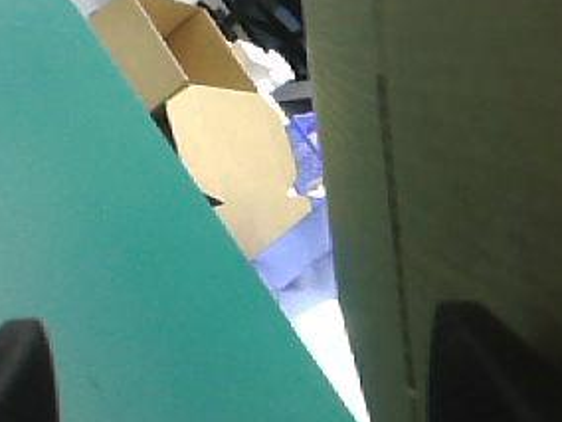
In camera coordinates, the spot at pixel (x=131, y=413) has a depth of 57.7 centimeters.
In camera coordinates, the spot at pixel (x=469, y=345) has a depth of 10.6 centimeters.
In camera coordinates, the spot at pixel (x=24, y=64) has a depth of 72.4 centimeters.
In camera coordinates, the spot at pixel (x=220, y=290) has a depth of 75.9 centimeters.
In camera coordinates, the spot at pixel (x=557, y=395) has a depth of 9.6 centimeters.
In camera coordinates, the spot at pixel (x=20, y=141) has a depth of 65.5 centimeters.
